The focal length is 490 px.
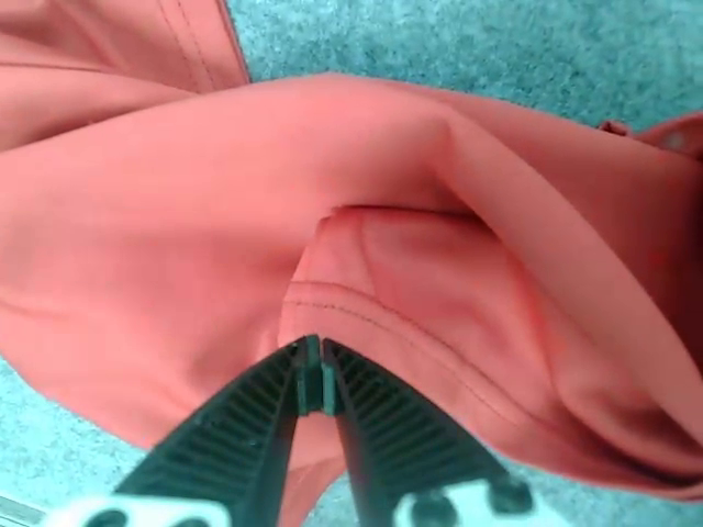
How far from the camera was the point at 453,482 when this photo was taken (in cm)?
8.1

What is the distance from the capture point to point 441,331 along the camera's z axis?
146 mm

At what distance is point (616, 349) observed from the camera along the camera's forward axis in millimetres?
124

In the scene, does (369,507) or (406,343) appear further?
(406,343)

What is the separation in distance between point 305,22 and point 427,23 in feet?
0.12

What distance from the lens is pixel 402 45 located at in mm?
156

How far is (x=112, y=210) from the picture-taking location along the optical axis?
0.13 metres

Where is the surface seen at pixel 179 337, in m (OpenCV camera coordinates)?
(-0.050, 0.021, 0.146)

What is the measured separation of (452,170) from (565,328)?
0.06 meters

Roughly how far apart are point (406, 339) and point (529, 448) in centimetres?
5.6

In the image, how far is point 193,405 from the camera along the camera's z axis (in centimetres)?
15.2

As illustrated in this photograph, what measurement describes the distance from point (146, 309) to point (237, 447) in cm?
6.9

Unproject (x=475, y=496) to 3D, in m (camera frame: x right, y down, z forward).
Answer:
(0.019, 0.035, 0.076)

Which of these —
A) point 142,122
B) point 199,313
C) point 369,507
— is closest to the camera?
point 369,507

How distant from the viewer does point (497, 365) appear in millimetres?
157

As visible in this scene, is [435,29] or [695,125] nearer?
[695,125]

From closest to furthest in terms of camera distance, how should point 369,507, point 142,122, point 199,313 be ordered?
point 369,507 < point 142,122 < point 199,313

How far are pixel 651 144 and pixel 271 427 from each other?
0.415 feet

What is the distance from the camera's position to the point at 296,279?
13.9 centimetres

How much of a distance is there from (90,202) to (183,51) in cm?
5.9

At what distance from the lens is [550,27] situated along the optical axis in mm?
154

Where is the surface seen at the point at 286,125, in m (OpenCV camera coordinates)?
(-0.015, -0.033, 0.119)

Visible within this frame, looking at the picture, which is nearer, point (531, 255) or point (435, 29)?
point (531, 255)
